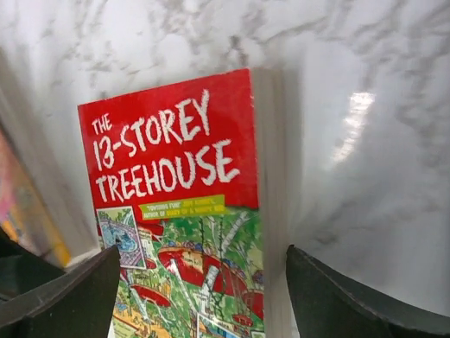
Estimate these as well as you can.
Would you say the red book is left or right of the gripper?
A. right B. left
B.
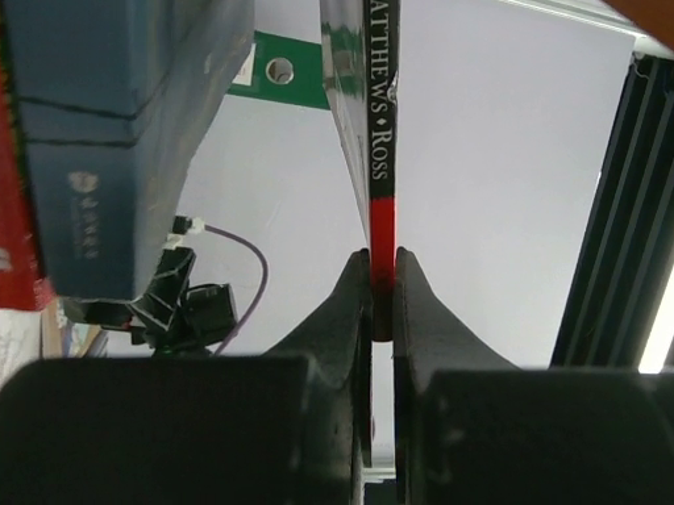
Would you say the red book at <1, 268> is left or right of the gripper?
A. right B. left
B.
